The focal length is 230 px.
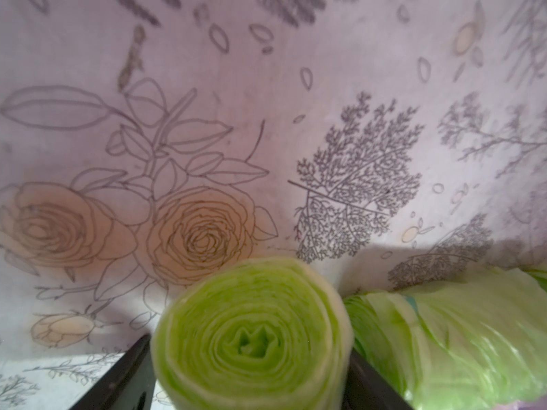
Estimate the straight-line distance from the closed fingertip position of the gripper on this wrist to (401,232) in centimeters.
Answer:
8.3

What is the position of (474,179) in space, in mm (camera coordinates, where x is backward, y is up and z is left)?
(-112, 10, -85)

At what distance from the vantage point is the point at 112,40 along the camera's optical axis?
44 millimetres

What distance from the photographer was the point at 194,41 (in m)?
0.049

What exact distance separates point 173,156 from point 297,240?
0.052m

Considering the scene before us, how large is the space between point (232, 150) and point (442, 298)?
0.118 meters

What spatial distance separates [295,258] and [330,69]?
6.0cm

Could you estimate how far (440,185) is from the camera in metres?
0.105

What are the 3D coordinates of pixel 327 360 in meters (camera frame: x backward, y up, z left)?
(-0.068, -0.043, -0.015)

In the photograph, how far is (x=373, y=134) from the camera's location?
0.079 m

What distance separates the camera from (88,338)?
0.072 m

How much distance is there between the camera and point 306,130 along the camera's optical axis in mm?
69

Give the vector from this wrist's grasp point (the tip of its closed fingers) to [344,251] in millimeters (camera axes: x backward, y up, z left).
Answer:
(-10, 35, -42)

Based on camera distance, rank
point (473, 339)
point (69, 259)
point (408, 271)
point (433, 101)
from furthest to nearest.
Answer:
point (408, 271) → point (473, 339) → point (433, 101) → point (69, 259)

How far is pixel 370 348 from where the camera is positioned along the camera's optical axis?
93 mm

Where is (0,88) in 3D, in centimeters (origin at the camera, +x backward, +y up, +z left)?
(-3.9, 2.2, 5.4)

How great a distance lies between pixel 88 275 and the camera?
0.202 ft

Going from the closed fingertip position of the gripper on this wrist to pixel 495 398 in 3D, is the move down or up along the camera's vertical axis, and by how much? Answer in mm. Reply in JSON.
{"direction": "down", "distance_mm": 21}

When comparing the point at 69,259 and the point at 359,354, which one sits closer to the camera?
the point at 69,259

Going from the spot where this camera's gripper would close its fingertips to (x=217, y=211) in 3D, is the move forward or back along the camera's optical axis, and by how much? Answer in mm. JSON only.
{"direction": "back", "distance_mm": 23}

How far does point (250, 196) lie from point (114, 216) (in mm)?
39

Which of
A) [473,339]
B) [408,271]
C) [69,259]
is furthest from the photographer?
[408,271]

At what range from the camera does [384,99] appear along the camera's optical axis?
0.075 meters

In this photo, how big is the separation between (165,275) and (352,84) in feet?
0.260

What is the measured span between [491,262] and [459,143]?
108 mm

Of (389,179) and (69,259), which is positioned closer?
(69,259)

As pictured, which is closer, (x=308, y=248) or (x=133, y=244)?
(x=133, y=244)
